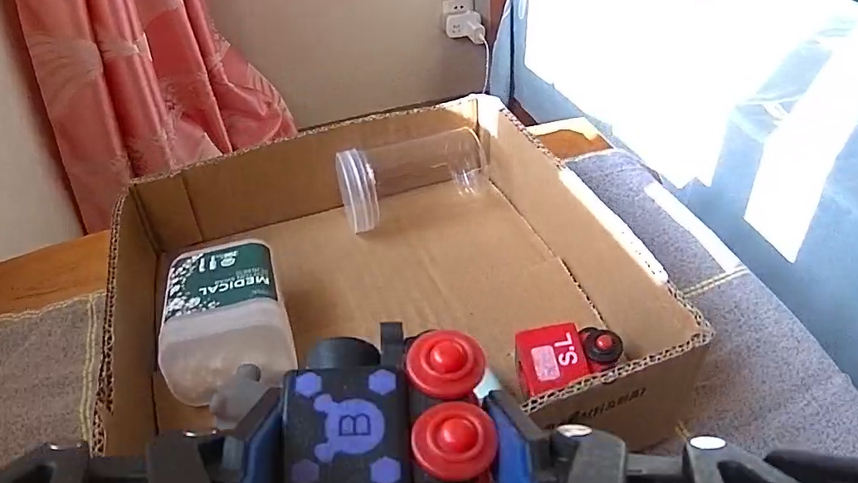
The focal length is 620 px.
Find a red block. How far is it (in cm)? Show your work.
Position in the image: (553, 358)
Endpoints: (519, 367), (583, 349)
Size in the image = sqrt((583 - 519)^2 + (367 - 349)^2) = 66 px
Physical size ≈ 3.1 cm
Depth = focal length * physical size / size in the image = 620 * 3.1 / 66 = 29.1 cm
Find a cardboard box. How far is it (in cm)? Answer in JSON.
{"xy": [611, 412], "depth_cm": 23.0}
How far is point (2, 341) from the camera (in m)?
0.36
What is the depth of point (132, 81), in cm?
78.6
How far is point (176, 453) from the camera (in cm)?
9.2
